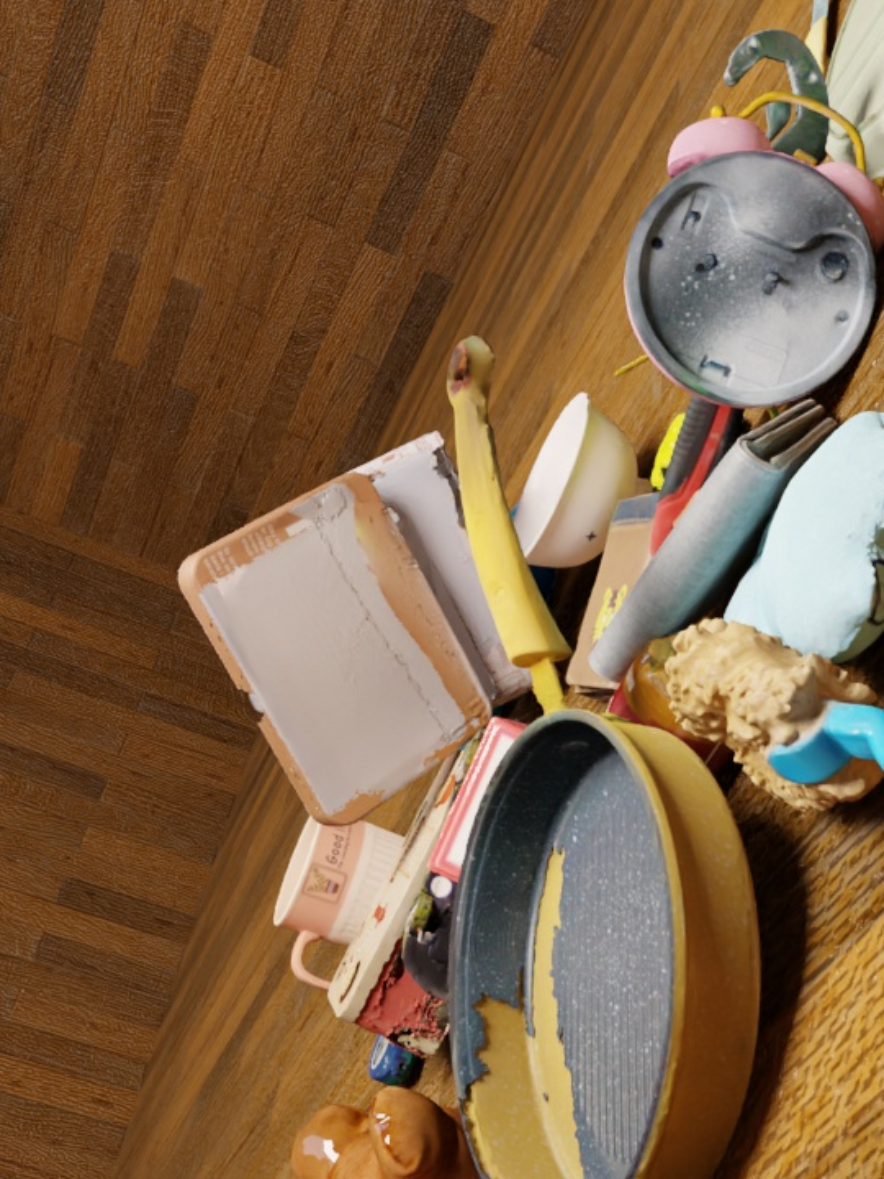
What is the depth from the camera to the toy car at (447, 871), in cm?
83.2
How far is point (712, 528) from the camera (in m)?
0.665
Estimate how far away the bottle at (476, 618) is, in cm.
109.7
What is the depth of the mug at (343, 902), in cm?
102.4
